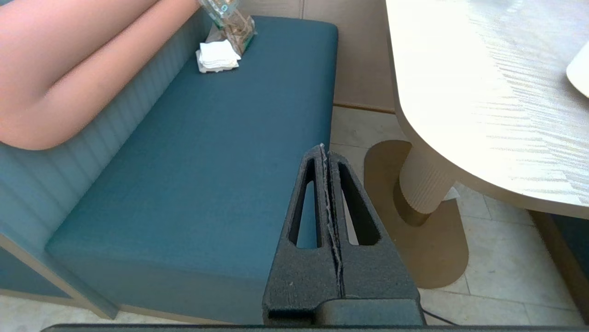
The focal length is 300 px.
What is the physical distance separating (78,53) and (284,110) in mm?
484

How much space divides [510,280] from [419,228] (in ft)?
1.100

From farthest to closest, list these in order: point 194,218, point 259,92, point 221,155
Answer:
point 259,92, point 221,155, point 194,218

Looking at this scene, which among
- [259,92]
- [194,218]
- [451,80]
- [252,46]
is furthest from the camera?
[252,46]

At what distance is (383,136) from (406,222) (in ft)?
1.766

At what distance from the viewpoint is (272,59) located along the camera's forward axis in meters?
1.049

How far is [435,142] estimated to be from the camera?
362 mm

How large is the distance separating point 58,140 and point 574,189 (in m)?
0.741

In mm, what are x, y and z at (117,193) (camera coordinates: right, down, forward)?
(-376, 52, 623)

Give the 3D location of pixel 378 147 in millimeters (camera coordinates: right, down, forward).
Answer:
(391, -99, 1414)

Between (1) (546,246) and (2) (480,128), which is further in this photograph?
(1) (546,246)

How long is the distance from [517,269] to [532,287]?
0.215 ft

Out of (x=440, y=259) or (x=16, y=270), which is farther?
(x=440, y=259)

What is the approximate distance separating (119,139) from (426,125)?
0.678 m

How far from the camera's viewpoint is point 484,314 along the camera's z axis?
0.945 m

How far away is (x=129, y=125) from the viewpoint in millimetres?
748

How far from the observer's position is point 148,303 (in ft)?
2.392

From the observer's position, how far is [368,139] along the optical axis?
150.3cm

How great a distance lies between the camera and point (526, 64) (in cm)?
53.6

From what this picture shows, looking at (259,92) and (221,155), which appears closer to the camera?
(221,155)

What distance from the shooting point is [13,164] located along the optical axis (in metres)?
0.471

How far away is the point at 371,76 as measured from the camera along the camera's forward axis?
5.068 ft

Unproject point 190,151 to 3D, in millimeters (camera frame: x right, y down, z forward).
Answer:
(-255, -42, 719)
